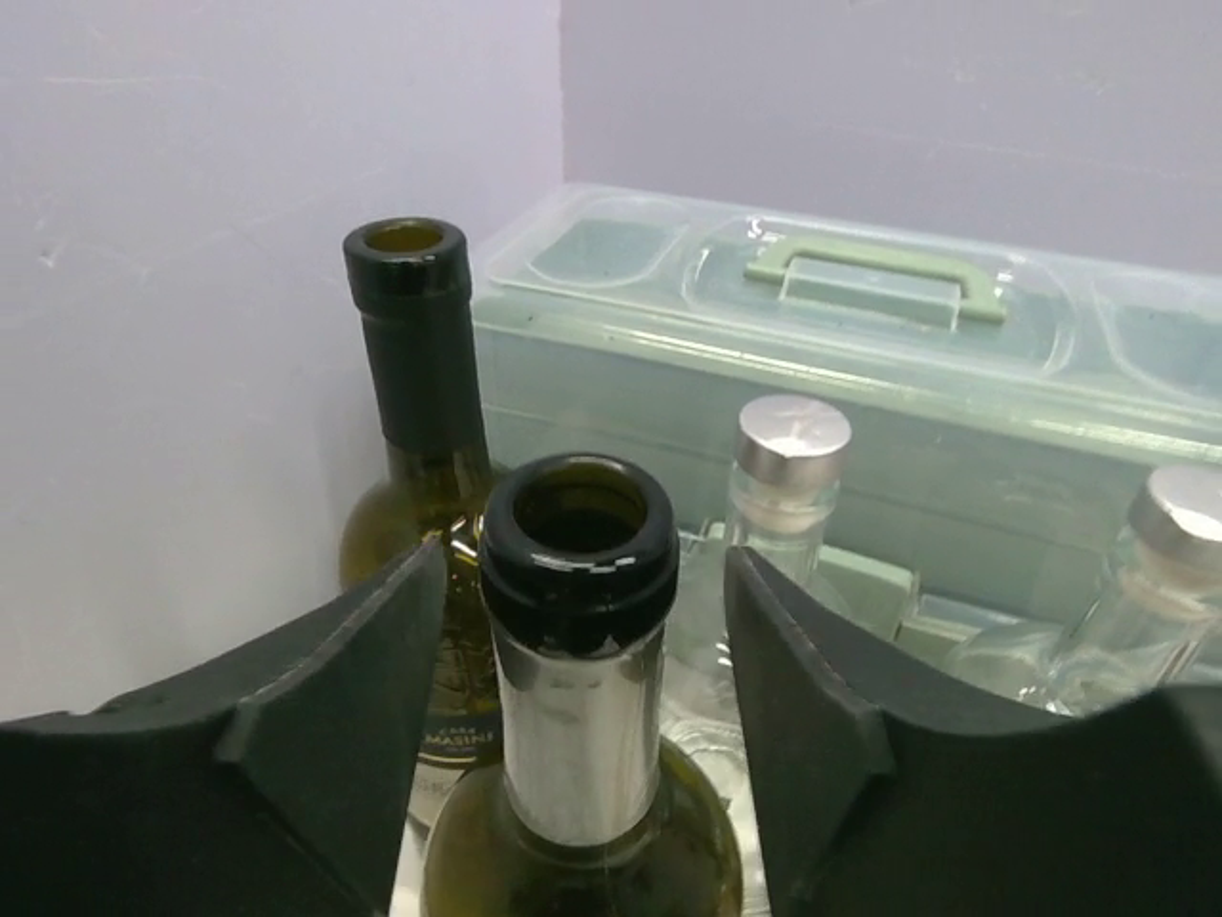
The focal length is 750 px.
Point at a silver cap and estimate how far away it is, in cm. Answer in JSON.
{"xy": [795, 438], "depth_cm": 21.5}
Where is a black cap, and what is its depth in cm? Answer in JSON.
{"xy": [613, 553], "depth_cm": 9.7}
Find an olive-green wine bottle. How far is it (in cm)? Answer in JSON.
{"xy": [596, 822], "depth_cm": 13.1}
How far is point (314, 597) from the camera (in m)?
0.455
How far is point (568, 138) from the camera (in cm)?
59.6
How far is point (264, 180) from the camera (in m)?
0.342
